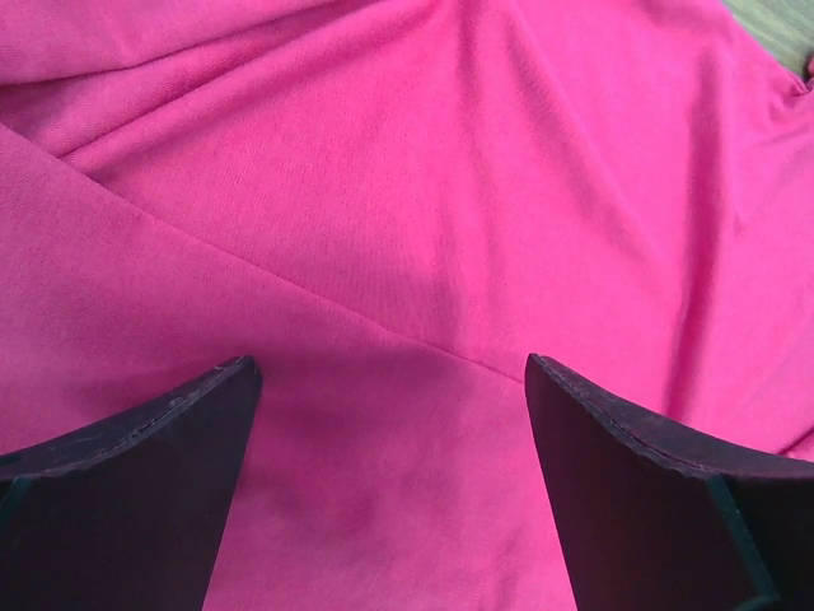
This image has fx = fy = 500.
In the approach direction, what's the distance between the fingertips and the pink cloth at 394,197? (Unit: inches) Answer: approximately 2.1 inches
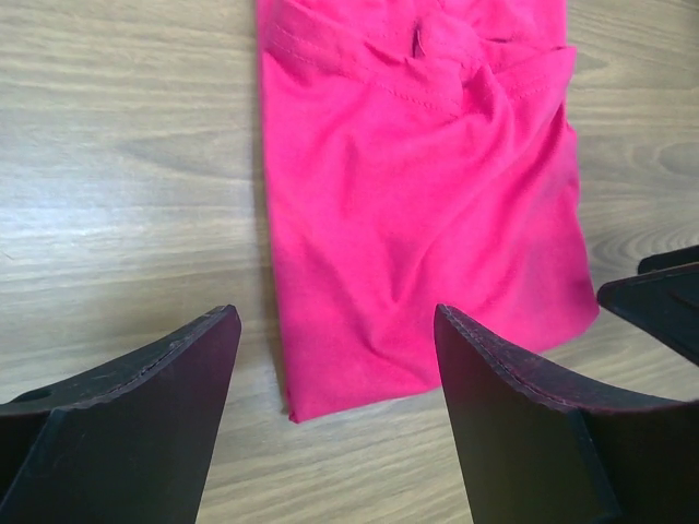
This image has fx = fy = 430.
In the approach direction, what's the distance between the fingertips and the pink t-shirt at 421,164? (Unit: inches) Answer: approximately 4.0 inches
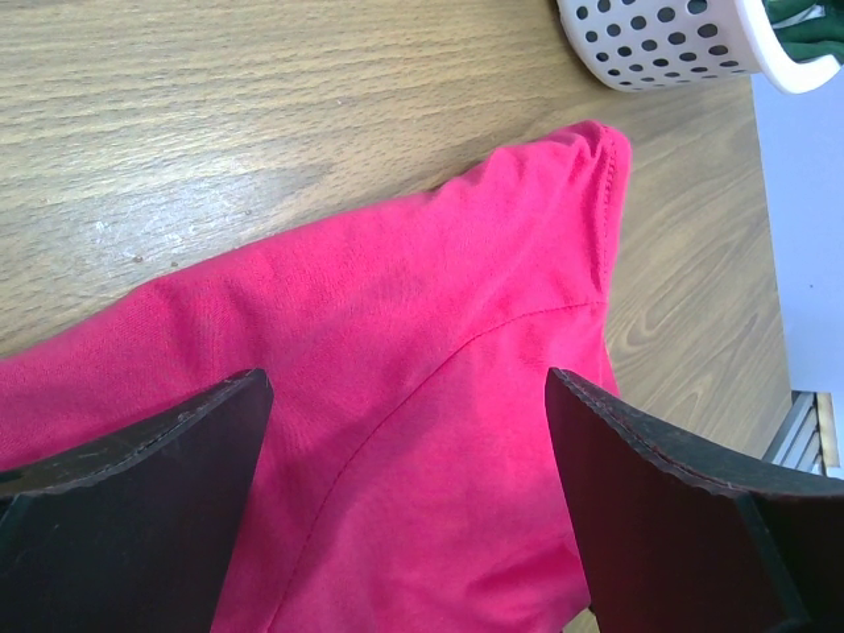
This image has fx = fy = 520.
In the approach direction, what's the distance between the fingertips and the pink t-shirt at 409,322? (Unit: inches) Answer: approximately 1.3 inches
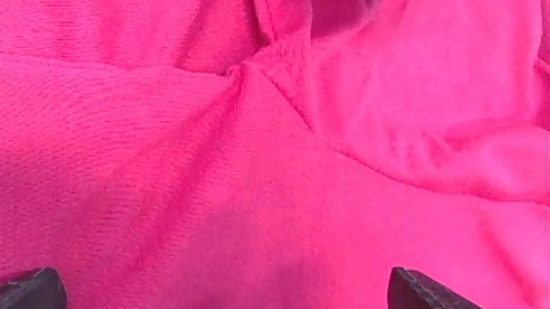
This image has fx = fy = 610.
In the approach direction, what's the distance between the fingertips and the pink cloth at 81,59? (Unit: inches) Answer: approximately 1.9 inches
